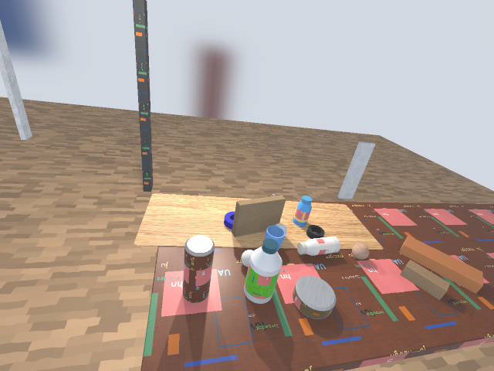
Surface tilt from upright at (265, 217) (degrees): 0
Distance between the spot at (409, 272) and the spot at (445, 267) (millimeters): 120
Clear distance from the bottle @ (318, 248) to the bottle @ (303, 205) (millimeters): 87
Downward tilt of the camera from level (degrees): 28
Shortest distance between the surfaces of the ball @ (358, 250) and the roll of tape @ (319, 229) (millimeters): 82
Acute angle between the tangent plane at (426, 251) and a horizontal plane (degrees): 1
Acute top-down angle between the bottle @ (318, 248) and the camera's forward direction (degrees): 67
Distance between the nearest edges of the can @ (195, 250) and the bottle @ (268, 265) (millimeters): 74
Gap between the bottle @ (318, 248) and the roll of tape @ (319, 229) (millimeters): 19
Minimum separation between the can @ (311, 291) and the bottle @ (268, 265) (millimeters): 43
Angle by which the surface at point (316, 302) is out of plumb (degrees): 88
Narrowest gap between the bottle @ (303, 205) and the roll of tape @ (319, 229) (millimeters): 20
